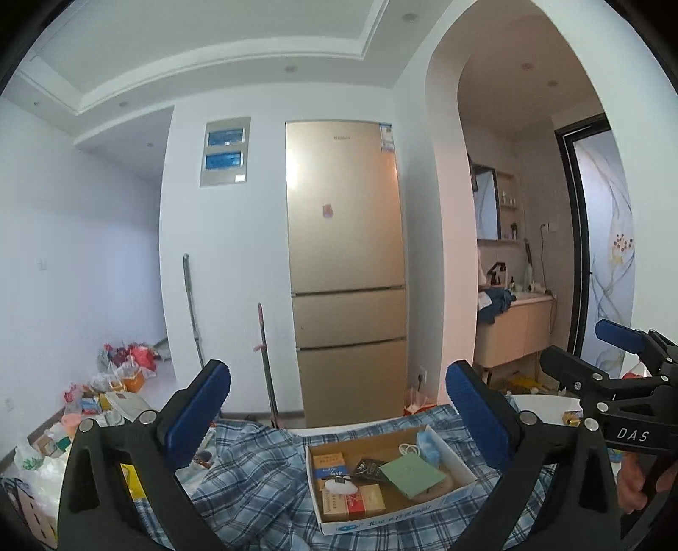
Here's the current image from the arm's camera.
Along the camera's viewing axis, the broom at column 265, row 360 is 1.31 metres out.
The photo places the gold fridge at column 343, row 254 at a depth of 1.14 metres.
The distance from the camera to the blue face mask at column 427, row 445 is 0.38 metres.
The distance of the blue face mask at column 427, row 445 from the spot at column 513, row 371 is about 2.25 metres.
